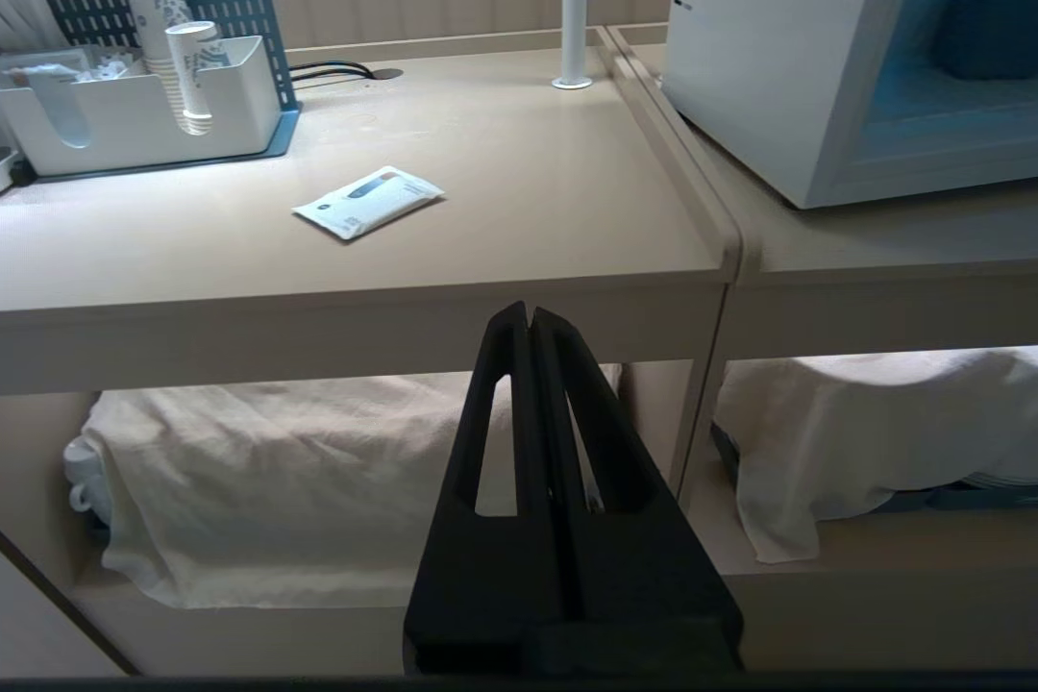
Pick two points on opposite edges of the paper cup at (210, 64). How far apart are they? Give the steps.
Real size ~ 5.7 cm
Edges: (178, 73), (229, 60)
Size in pixels = sqrt((229 - 178)**2 + (73 - 60)**2) = 53 px
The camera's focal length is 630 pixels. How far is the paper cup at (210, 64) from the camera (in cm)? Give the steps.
Depth = focal length * real size / size in pixels = 630 * 5.7 / 53 = 67.8 cm
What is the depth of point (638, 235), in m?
0.553
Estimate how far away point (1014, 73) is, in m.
0.624
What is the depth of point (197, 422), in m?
0.858
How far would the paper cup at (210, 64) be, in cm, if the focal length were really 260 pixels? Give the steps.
Depth = focal length * real size / size in pixels = 260 * 5.7 / 53 = 28.0 cm
